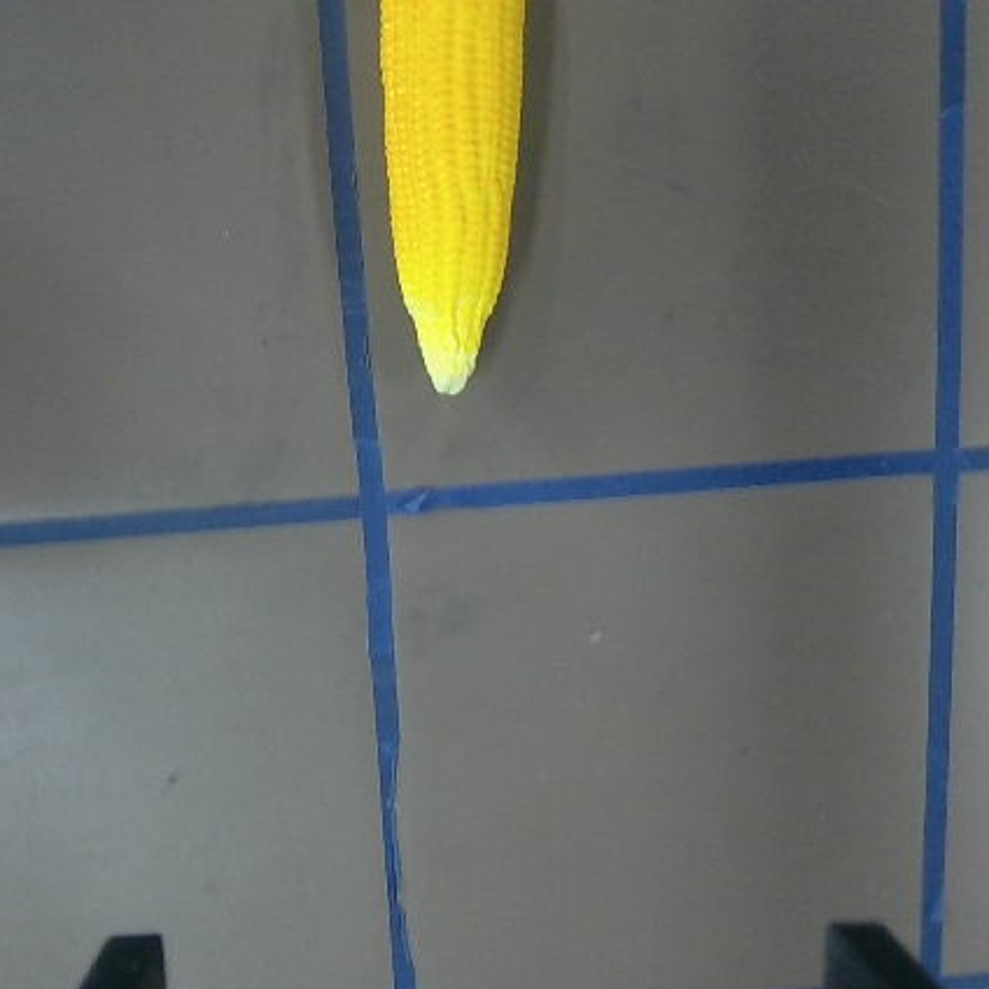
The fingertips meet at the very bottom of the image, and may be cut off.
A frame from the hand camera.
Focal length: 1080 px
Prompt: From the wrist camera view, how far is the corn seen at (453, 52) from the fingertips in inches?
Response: 12.0

